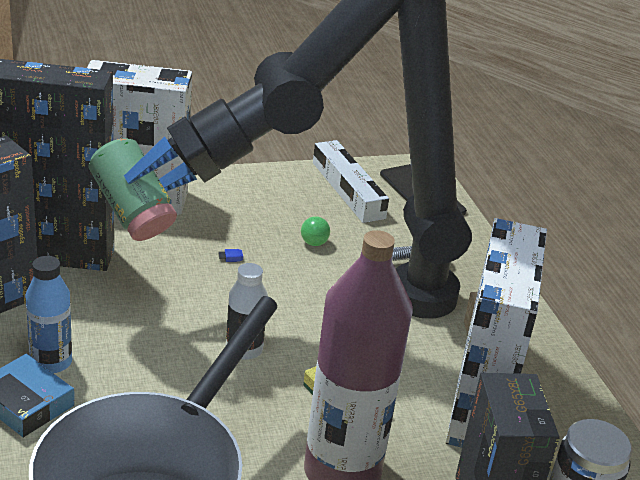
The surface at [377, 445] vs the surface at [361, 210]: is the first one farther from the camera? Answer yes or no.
no

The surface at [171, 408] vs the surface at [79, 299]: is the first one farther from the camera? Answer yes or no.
no

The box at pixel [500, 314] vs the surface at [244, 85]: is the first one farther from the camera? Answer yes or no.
no

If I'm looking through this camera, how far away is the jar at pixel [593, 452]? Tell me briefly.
Its depth is about 106.4cm.

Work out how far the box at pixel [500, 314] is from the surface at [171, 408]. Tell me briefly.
That's roughly 35.8cm.

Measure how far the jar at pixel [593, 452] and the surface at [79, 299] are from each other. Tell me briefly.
roughly 69.0cm

